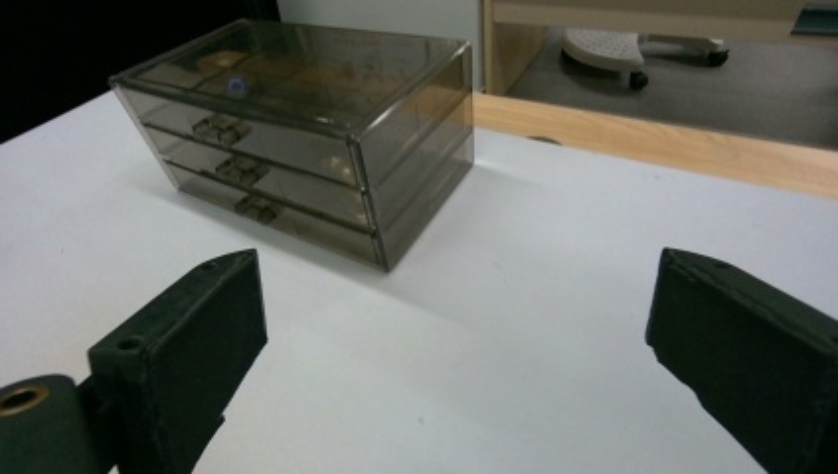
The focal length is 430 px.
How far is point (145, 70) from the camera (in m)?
0.325
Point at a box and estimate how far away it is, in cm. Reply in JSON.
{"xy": [303, 123], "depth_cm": 23.3}
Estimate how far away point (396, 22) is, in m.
1.433
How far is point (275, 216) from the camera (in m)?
0.317
